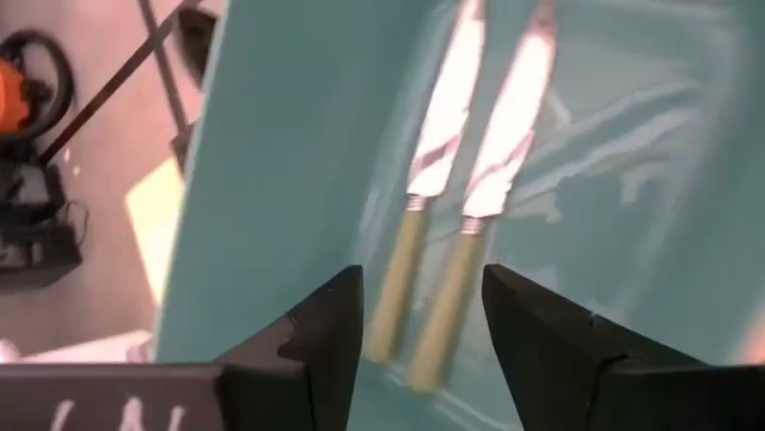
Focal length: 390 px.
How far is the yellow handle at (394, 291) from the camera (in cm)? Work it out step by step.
Actual size ~ 9.5 cm
Edges: (377, 361), (415, 211)
Size in the image = sqrt((415 - 377)**2 + (361 - 211)**2) = 155 px
Depth = focal length * actual size / size in the image = 390 * 9.5 / 155 = 23.9 cm
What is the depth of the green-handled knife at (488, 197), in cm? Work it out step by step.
Actual size ~ 2.1 cm
Edges: (466, 190), (503, 202)
Size in the image = sqrt((503 - 466)**2 + (202 - 190)**2) = 39 px
Depth = focal length * actual size / size in the image = 390 * 2.1 / 39 = 21.0 cm
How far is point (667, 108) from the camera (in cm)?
17.1
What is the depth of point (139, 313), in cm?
175.3
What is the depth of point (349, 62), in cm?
18.6
